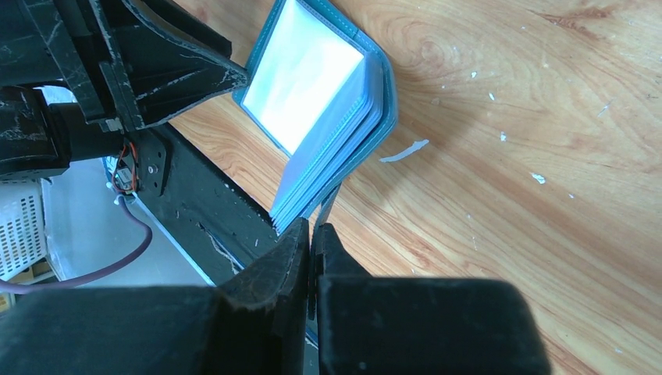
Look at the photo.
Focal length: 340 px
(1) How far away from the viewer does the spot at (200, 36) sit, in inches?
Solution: 9.2in
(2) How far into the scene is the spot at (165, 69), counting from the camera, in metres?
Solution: 0.197m
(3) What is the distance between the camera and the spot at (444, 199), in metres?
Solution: 0.194m
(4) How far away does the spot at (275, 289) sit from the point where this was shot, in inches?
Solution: 2.9in
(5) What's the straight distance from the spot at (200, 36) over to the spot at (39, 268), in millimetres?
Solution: 914mm
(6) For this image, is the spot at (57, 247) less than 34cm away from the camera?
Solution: nope
